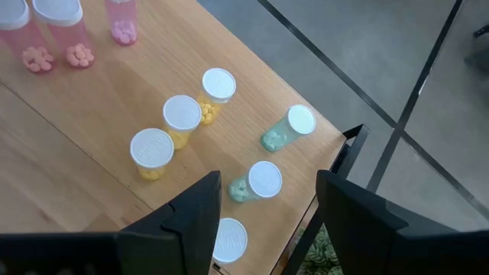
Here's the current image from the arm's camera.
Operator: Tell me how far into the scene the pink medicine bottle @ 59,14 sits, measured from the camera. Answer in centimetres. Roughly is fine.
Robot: Looks like 16cm.
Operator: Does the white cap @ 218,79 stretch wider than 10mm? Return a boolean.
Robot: True
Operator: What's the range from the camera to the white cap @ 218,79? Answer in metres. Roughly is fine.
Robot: Its depth is about 0.19m.
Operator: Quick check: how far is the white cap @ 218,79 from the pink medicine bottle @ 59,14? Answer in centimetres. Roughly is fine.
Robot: Roughly 11cm in a straight line.
